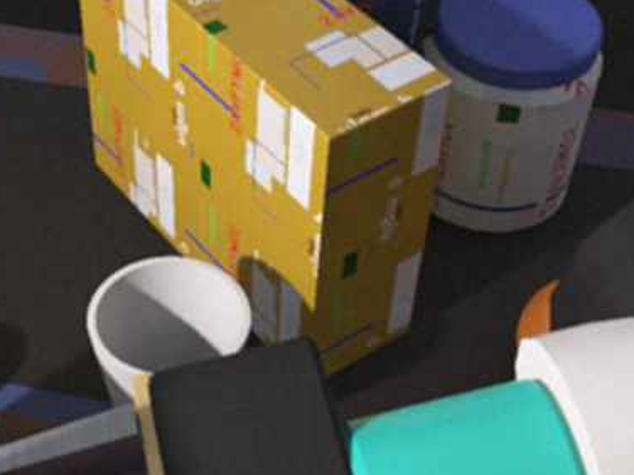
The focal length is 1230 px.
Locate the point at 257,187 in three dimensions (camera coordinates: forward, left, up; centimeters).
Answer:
(53.6, 2.6, 2.2)

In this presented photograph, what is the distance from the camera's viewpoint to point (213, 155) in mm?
558

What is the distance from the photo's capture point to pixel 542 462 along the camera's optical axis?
325mm

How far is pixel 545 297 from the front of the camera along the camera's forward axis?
567mm

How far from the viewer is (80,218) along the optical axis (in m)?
0.654

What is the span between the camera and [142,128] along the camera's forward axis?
611mm

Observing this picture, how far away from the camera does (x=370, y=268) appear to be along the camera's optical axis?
1.806 ft

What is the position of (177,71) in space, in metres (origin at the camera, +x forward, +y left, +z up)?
(0.552, 0.063, 0.075)

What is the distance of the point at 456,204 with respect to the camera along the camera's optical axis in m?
0.649

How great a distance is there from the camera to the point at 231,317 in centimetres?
52.7
